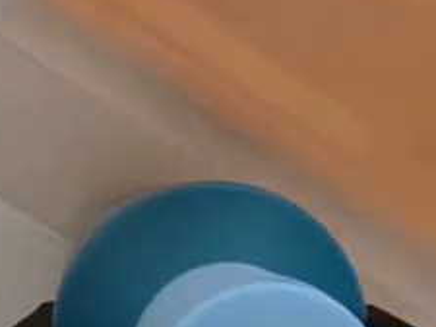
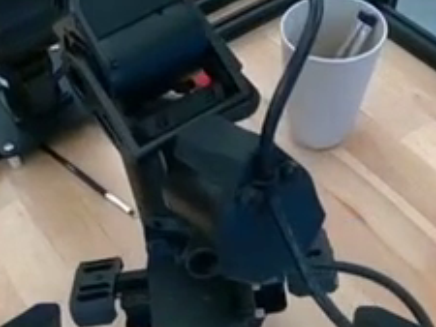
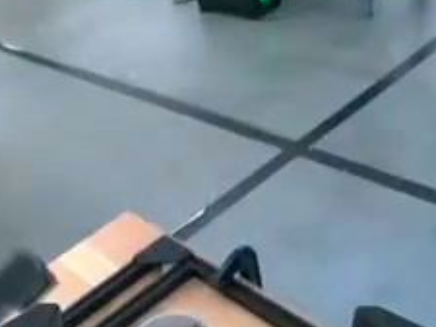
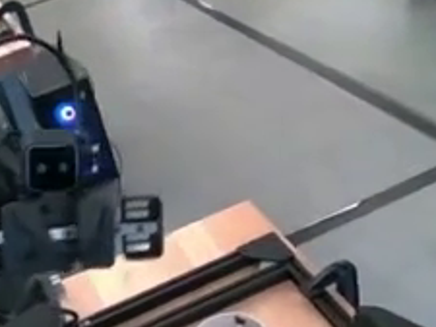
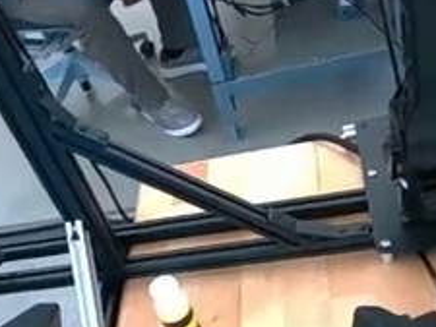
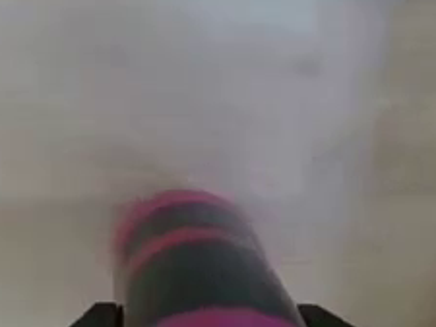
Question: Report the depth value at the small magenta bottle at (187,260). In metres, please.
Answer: It's about 0.099 meters away.

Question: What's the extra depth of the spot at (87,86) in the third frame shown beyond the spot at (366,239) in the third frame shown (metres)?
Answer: My estimate is 1.287 meters.

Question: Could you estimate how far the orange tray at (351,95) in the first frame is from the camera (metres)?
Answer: Somewhere near 0.232 meters.

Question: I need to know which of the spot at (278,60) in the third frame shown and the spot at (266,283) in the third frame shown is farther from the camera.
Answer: The spot at (278,60) in the third frame shown lies farther out.

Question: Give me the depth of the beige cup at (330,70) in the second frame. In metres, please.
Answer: 0.529 meters, roughly.

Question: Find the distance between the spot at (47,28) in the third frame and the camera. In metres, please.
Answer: It's roughly 4.164 meters from the lens.

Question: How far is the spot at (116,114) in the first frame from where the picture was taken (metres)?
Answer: Somewhere near 0.220 meters.

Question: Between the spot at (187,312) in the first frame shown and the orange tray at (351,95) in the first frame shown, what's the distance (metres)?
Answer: It comes to 0.179 meters.

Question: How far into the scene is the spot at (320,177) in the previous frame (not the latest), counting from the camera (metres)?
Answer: The spot at (320,177) in the previous frame (not the latest) sits about 0.786 meters away.

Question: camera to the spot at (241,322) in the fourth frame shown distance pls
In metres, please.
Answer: Its depth is about 0.648 meters.

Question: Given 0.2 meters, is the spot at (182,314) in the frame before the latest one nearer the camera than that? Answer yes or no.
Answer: no

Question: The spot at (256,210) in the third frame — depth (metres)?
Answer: 2.277 meters or so.

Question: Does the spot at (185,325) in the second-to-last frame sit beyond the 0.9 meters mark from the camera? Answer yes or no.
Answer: no

